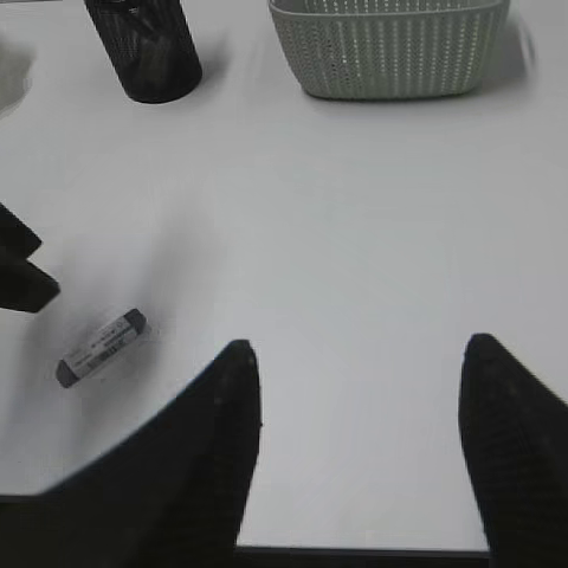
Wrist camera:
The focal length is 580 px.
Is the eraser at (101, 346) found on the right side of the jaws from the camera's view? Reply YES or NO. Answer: NO
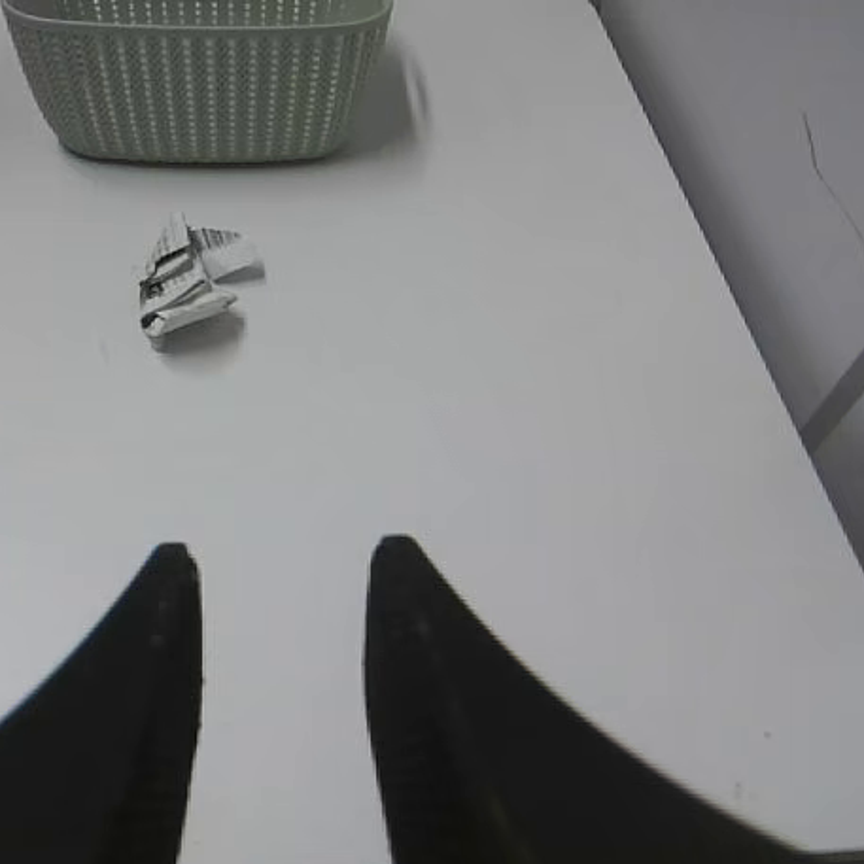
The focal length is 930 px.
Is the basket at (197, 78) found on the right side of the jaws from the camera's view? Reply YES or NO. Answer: NO
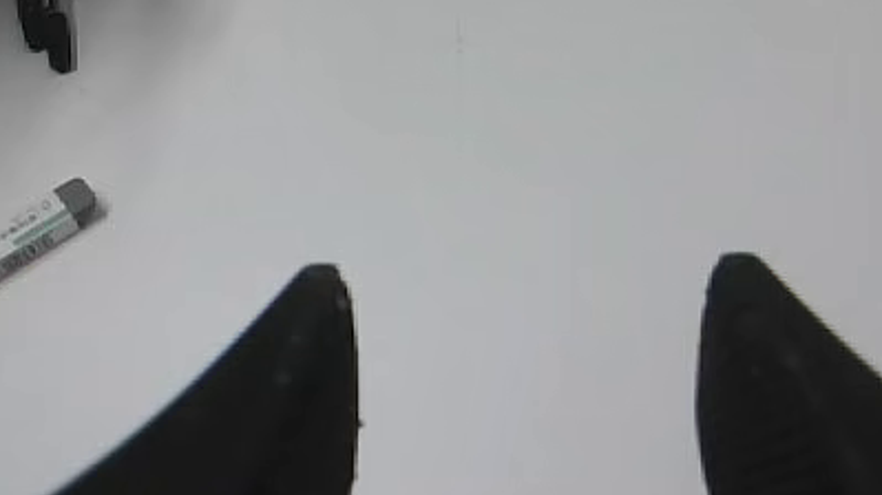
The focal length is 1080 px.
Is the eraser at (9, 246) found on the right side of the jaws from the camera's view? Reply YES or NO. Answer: NO
